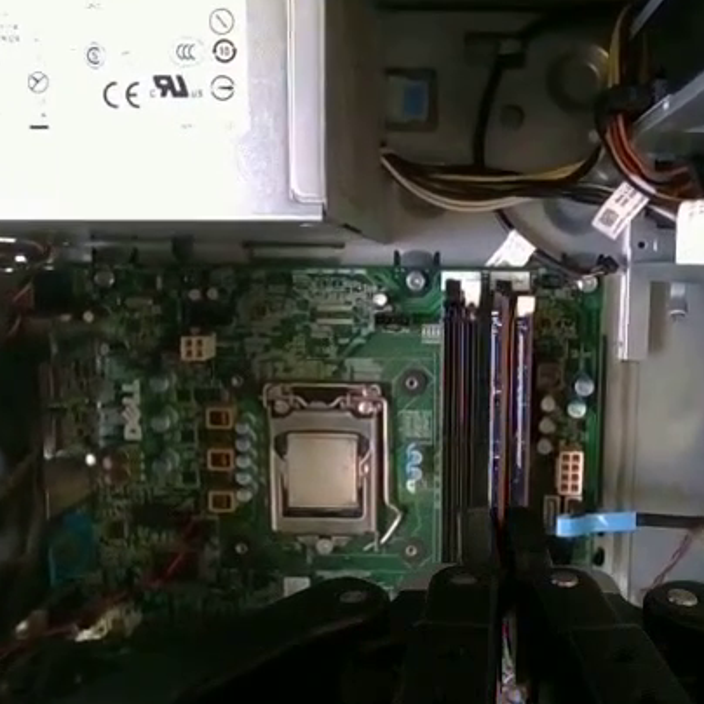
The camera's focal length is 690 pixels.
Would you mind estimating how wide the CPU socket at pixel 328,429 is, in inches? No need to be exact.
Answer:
It measures about 2 in.
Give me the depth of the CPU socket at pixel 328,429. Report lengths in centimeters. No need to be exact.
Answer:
Approximately 29 cm.
